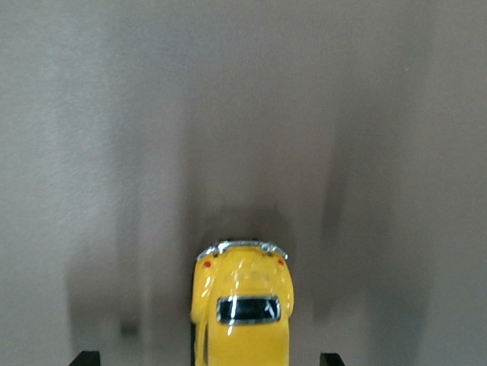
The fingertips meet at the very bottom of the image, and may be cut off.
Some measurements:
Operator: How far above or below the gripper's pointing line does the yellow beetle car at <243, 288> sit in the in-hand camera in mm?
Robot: 38 millimeters up.
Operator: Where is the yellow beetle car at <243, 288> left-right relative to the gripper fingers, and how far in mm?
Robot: 14 millimeters to the right.
